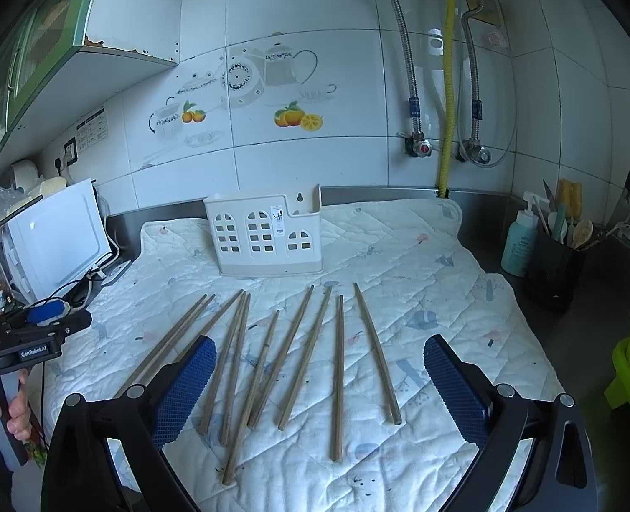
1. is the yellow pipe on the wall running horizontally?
no, it runs vertically
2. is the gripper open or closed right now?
it's open
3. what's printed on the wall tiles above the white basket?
they have pictures of orange fruit and pale teapots and cups on them.
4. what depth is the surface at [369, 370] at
25.0 cm
